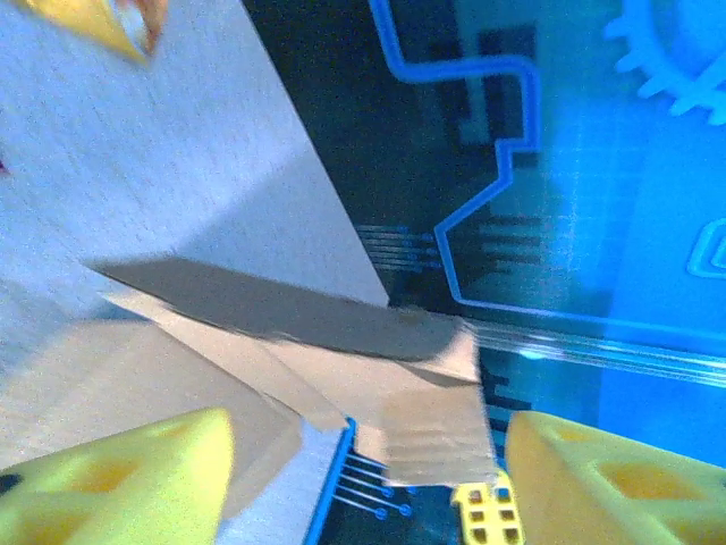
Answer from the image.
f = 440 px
What's the remaining forward stroke to the yellow packet?
approx. 12.1 in

My fingers vs the yellow packet: how far apart, left to right?
left: 7.3 in

In the wrist cam view, is the yellow packet up or down from where the gripper points, and by how much?
up: 3.5 in

